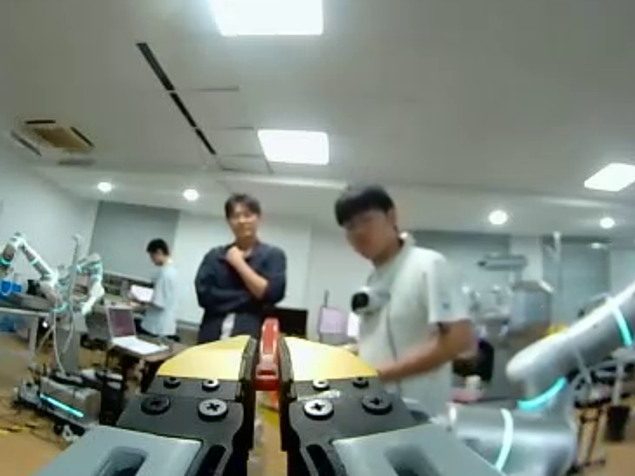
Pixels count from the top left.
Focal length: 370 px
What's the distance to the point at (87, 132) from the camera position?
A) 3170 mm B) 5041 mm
A) 3170 mm

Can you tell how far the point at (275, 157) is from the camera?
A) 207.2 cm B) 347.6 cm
B) 347.6 cm

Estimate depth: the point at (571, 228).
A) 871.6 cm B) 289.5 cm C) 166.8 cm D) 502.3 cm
D) 502.3 cm

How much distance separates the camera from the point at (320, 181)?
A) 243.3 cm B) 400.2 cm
B) 400.2 cm

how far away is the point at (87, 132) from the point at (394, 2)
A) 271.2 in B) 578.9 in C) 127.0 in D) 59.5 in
C) 127.0 in

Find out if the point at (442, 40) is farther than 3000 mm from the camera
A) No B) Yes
A) No

